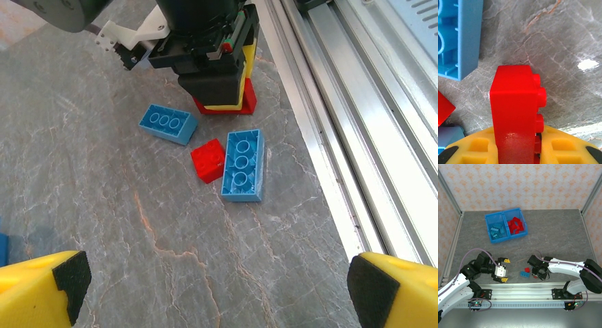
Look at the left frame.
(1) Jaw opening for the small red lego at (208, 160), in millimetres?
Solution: 32 mm.
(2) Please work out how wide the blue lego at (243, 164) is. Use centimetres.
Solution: 3.5 cm.
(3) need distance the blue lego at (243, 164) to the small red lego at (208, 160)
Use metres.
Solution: 0.034 m.
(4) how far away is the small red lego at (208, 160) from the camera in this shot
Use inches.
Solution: 10.3 in.
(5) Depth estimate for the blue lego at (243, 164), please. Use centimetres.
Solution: 25.1 cm.
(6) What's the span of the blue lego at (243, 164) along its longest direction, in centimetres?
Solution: 6.6 cm.
